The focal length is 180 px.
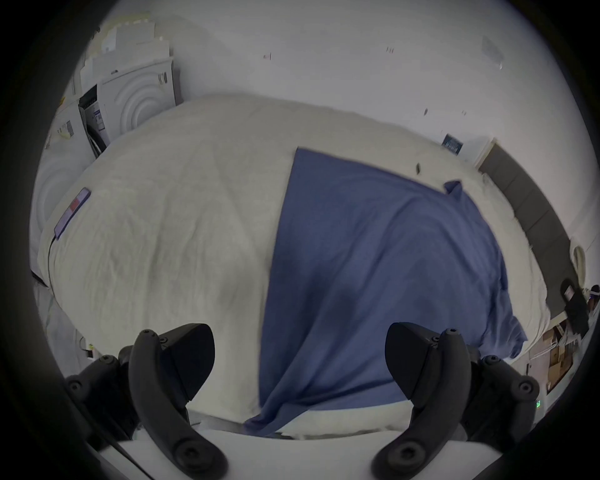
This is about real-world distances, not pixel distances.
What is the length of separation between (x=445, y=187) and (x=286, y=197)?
0.51m

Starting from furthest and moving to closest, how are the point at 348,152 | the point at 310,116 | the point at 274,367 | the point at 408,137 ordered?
the point at 408,137 > the point at 310,116 > the point at 348,152 > the point at 274,367

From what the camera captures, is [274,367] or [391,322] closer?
[274,367]

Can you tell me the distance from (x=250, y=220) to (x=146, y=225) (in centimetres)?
18.2

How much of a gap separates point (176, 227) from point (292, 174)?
22.3cm

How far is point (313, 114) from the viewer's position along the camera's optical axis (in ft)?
2.00

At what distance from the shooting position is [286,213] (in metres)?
0.27

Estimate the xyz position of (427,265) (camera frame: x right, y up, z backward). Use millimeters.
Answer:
(217, -42, -250)

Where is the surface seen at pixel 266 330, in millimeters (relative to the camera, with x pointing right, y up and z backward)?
(-37, -97, -173)

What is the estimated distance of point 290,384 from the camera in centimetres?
14.2

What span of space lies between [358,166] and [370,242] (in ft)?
0.71

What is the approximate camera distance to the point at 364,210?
29.2 centimetres

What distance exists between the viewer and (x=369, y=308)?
200 mm

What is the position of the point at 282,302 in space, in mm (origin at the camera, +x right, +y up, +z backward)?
(-20, -70, -193)

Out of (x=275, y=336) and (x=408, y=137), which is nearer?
(x=275, y=336)

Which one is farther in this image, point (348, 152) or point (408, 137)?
point (408, 137)

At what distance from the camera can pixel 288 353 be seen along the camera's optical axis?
163mm

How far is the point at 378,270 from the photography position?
0.23 meters

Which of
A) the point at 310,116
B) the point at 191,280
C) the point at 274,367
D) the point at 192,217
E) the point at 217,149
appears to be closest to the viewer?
the point at 274,367

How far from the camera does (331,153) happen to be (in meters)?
0.40

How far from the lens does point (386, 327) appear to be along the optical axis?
0.19 meters

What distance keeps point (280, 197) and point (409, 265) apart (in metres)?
0.23

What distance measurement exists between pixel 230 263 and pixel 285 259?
0.229ft
